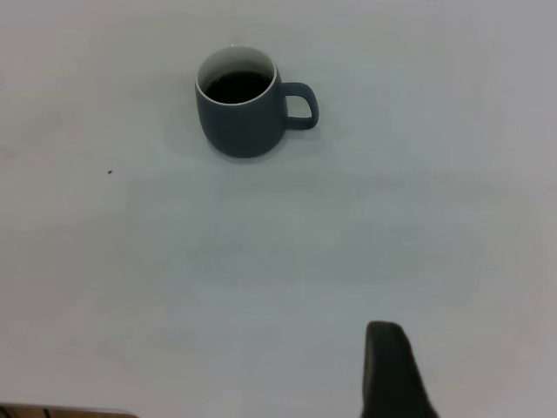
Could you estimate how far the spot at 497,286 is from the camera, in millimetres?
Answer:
496
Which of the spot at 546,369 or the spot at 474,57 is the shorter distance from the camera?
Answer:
spot at 546,369
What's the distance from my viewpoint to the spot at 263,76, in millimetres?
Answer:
546
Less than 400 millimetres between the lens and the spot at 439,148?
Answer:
no
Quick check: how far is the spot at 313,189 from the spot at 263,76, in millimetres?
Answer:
128
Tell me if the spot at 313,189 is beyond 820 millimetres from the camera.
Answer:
no
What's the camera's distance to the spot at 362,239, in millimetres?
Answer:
524
